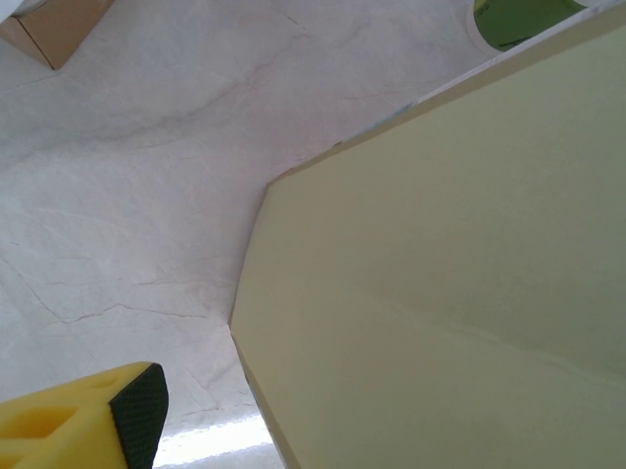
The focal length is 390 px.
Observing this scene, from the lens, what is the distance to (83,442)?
2.42 inches

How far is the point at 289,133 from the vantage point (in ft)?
1.013

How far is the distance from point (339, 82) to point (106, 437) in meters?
0.310

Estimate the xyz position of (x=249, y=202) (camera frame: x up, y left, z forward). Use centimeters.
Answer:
(2.4, 4.9, 29.6)

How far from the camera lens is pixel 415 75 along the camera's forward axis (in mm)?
346

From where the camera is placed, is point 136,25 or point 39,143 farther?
point 136,25

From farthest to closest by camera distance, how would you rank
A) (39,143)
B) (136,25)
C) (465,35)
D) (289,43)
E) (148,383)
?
(465,35) > (289,43) > (136,25) > (39,143) > (148,383)

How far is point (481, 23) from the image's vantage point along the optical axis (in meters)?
0.346

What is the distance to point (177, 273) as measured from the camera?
278mm

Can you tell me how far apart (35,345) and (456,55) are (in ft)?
1.351

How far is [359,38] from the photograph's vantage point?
33.2 cm

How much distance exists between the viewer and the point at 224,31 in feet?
0.980

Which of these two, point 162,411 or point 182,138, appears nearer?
point 162,411

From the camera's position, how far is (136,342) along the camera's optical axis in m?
0.267

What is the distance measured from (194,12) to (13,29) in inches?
4.76

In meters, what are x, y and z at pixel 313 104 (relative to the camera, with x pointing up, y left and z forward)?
(0.106, 0.000, 0.316)

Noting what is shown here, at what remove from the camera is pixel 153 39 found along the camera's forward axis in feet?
0.928

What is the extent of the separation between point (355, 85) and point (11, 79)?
0.823 ft

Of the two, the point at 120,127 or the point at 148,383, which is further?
the point at 120,127

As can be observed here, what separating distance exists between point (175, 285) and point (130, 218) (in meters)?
0.057

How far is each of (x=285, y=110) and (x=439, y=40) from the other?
0.543ft

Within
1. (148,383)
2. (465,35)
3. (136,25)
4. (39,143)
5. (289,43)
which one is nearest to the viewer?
(148,383)

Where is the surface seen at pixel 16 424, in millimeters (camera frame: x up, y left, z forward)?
(-33, 52, 66)
